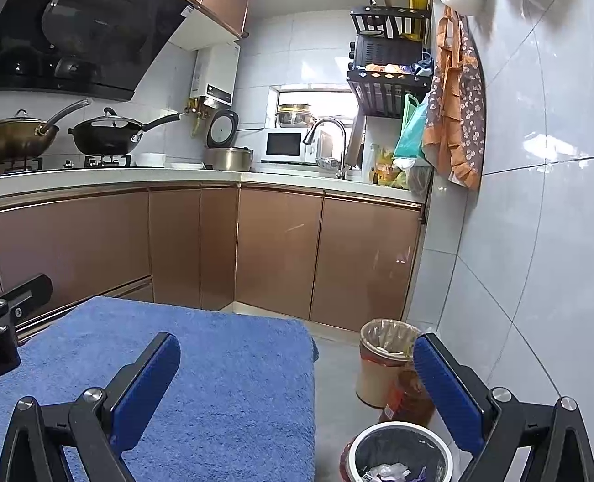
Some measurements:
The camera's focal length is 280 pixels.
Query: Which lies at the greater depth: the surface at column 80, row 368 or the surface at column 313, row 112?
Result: surface at column 313, row 112
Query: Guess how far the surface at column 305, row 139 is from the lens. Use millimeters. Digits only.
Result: 1548
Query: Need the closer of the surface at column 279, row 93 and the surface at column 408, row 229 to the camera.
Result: surface at column 408, row 229
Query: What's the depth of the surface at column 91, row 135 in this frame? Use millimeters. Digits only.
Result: 802
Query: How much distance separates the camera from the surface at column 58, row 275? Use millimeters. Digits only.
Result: 563
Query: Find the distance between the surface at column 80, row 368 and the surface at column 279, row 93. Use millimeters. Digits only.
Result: 2030
